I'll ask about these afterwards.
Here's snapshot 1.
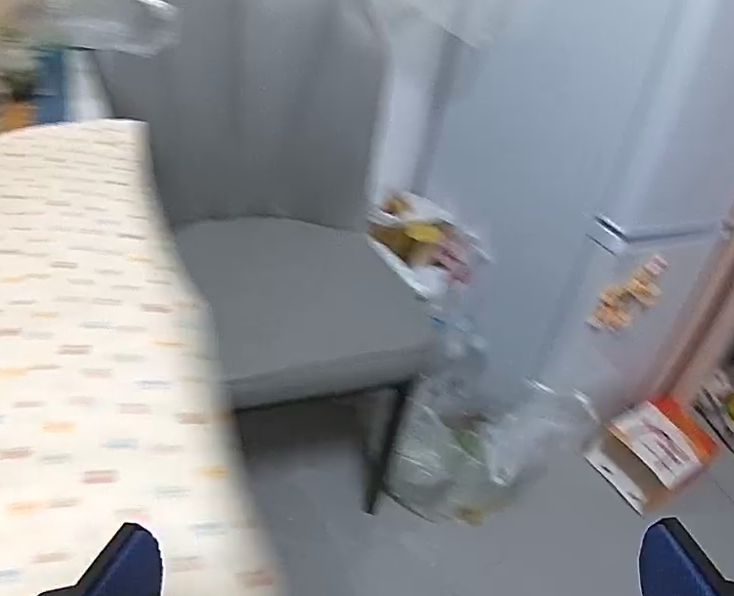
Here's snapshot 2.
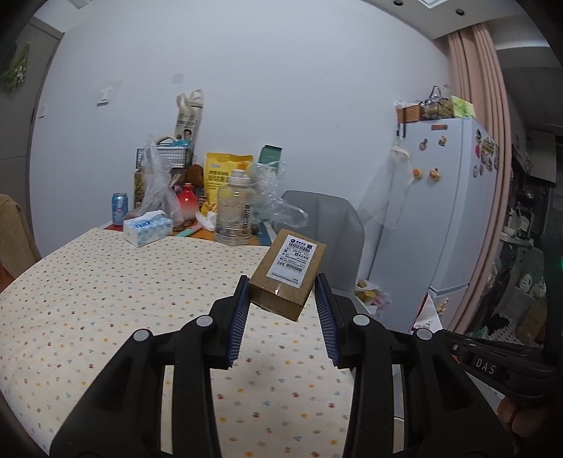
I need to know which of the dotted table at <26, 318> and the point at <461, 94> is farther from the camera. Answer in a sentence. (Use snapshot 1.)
The point at <461, 94>, it's more distant.

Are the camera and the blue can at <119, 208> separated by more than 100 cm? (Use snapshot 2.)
no

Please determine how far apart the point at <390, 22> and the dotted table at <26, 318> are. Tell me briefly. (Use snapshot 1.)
Around 102.4 cm.

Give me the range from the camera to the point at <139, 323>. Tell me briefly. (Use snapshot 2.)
Maybe 25.9 cm.

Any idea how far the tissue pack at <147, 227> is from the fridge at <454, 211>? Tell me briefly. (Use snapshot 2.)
Roughly 119.4 cm.

